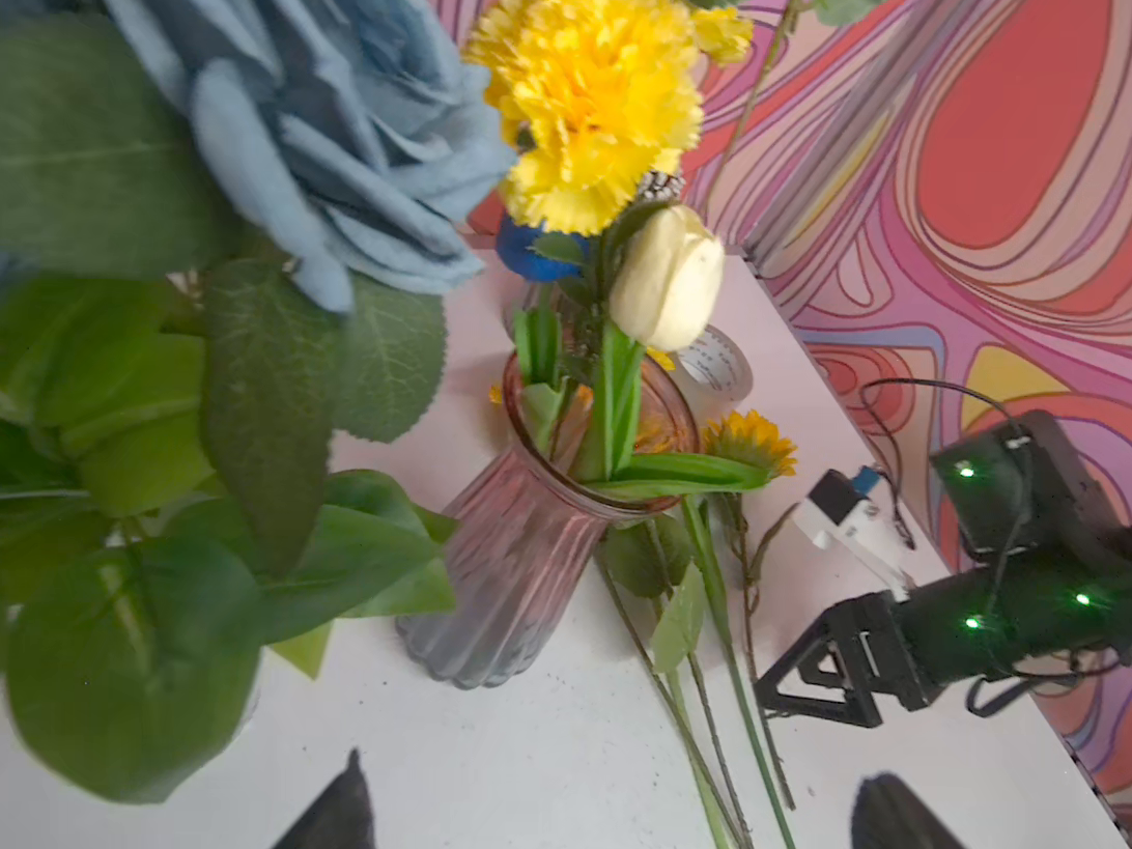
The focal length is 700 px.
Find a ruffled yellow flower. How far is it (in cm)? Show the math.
Location: (588, 46)
Opposite edges: (476, 31), (685, 150)
Span in pixels = √((685 - 476)² + (150 - 31)²) = 241 px
Physical span ≈ 6.2 cm
Distance = focal length · physical span / span in pixels = 700 · 6.2 / 241 = 18.0 cm
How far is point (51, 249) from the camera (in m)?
0.09
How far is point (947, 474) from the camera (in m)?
0.42
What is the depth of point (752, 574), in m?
0.58
